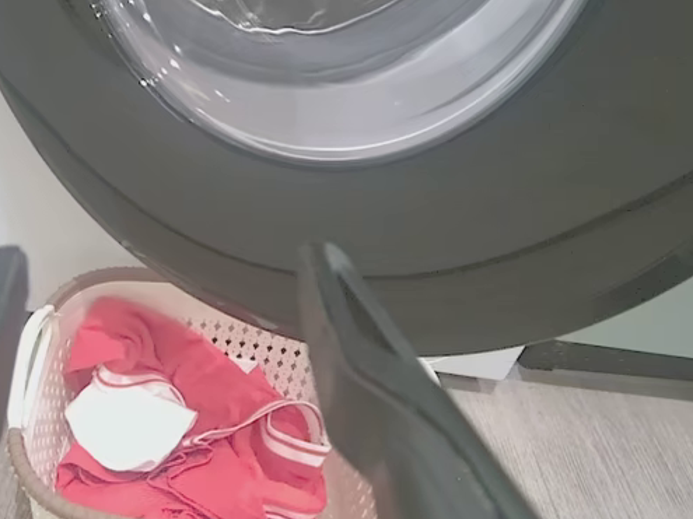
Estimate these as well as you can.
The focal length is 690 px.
Q: The door at column 689, row 160 and the red clothes at column 224, row 467: which is further from the camera?
A: the red clothes
Q: When you look at this photo, can you tell me which of the two, the spot at column 541, row 444 or the spot at column 385, row 70, is positioned farther away from the camera that took it?
A: the spot at column 541, row 444
Q: Estimate the camera's range to the spot at column 525, row 455. Roughly is fine.
A: about 75 centimeters
Q: How far from the camera would you say the spot at column 156, row 72 is? Roughly is fine.
A: about 49 centimeters
